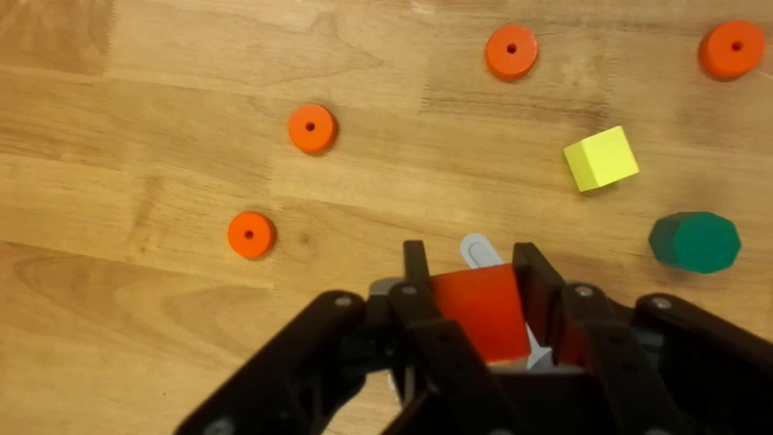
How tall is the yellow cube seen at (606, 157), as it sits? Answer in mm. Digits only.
29
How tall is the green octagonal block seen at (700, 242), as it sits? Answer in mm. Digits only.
39
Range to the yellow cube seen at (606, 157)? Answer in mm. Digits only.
294
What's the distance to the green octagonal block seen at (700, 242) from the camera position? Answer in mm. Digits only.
279
